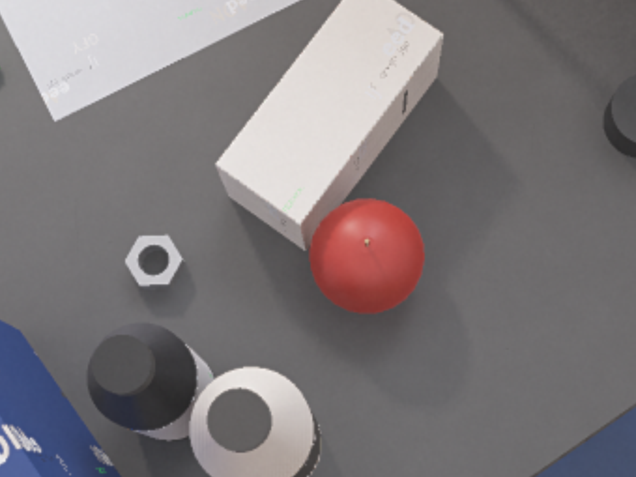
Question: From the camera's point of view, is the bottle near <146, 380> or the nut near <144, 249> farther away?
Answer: the nut

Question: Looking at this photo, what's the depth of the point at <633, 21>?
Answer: 82.4 cm

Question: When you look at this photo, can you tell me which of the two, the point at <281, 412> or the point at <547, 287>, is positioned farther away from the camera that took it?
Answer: the point at <547, 287>

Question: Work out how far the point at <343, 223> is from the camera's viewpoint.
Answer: 73.7 cm

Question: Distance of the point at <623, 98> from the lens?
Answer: 78.2 cm

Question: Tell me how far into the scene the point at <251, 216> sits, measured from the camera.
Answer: 80.4 cm

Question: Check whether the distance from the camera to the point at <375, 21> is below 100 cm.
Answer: yes

